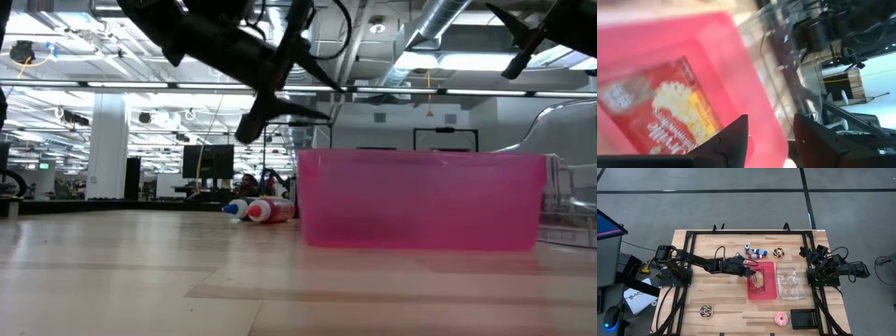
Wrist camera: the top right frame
the packet @ 671,118 depth from viewpoint - 18.6 centimeters
the packet @ 671,118 L/R - left
